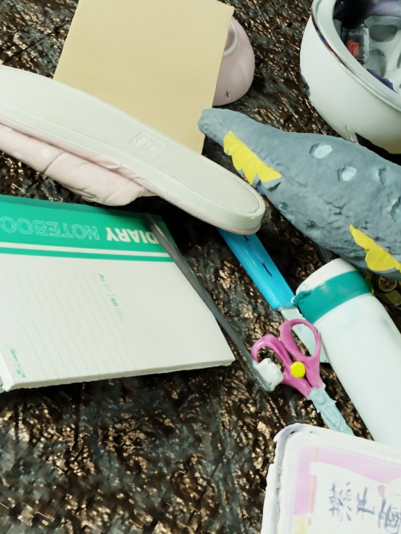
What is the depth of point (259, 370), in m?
0.549
